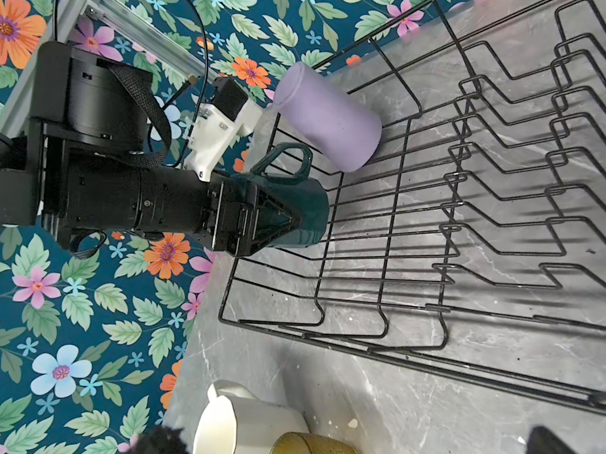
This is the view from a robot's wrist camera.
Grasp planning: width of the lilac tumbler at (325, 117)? 71 millimetres
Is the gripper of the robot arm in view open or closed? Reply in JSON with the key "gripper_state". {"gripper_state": "closed"}
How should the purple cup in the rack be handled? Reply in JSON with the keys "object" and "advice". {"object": "purple cup", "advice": "Grip it gently around its sides and lift it clear of the rack wires without knocking anything nearby."}
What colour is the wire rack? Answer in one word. Black
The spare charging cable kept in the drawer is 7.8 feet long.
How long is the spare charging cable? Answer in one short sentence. The spare charging cable is 7.8 feet long.
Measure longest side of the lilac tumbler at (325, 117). 142 millimetres
